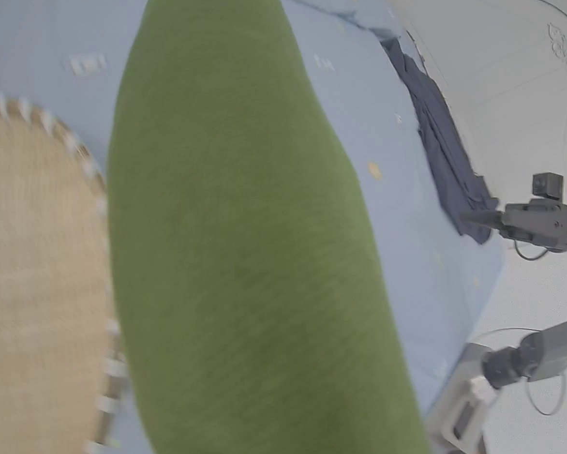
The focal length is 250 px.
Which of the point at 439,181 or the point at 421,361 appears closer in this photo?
the point at 421,361

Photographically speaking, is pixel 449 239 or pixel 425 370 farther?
pixel 449 239

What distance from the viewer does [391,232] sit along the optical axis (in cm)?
40.1

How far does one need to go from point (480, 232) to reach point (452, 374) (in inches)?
19.19

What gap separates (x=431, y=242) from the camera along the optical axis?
1.524 feet

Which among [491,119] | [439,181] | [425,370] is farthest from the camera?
[491,119]

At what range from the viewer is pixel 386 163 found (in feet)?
1.51

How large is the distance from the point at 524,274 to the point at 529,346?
685mm

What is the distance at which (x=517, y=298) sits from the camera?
750 millimetres

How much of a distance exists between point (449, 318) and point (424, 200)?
0.27m

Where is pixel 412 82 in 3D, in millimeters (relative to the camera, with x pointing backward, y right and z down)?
(-682, 379, -475)

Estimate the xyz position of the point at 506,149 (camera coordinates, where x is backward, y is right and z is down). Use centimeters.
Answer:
(-73.6, 84.4, -35.0)

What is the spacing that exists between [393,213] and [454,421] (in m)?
0.41

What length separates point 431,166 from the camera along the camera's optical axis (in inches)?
22.75

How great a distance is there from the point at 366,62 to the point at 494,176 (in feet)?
2.33

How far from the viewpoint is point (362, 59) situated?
56.2 cm

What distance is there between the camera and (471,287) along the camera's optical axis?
0.52 metres

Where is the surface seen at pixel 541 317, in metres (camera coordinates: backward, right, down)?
(-0.657, 1.079, 0.349)

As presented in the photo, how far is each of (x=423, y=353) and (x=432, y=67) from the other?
46.35 inches

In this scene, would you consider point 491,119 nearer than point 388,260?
No

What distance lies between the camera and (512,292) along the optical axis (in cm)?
76.8

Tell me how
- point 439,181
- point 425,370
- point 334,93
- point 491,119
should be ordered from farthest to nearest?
point 491,119 > point 439,181 > point 334,93 > point 425,370

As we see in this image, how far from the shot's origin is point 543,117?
1.934 feet
